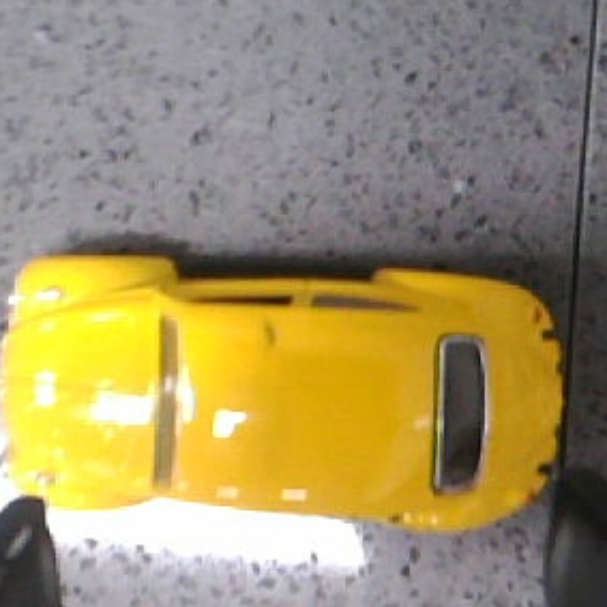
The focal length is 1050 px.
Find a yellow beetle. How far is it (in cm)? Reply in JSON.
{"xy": [393, 395], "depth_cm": 17.5}
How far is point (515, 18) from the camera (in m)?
0.21
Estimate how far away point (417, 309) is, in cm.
18.1
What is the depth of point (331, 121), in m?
0.21
